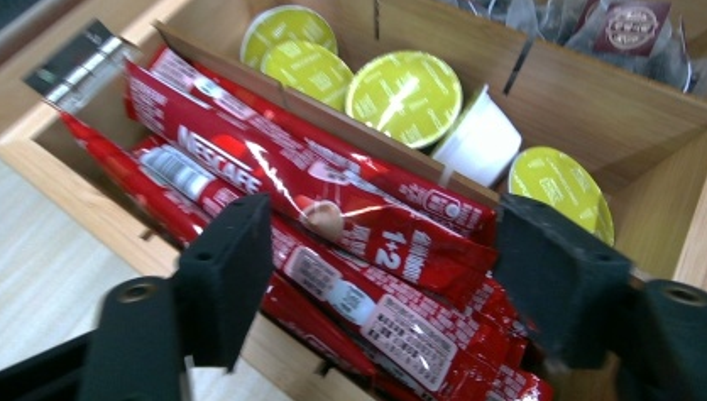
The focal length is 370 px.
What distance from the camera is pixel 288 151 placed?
0.414ft

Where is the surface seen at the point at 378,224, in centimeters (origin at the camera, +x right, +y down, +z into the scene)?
(0.7, 0.7, 10.9)

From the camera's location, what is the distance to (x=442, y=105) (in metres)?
0.165

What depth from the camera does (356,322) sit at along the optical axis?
0.105m

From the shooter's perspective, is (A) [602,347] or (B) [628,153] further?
(B) [628,153]

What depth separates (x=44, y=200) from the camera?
215mm

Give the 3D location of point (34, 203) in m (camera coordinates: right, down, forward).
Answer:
(-0.188, 0.002, 0.215)

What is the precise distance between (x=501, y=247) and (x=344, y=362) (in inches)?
2.05

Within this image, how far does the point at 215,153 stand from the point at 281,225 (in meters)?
0.035

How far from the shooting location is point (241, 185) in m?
0.125

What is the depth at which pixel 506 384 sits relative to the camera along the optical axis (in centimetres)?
11.0

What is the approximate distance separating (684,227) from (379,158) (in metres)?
0.096

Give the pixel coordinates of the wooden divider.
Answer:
(467, 178)

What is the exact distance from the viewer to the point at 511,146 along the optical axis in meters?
0.154

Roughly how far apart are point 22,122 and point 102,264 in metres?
0.084

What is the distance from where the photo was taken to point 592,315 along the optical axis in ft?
0.215

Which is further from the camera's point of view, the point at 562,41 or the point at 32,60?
the point at 562,41

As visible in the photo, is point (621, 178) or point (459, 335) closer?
point (459, 335)
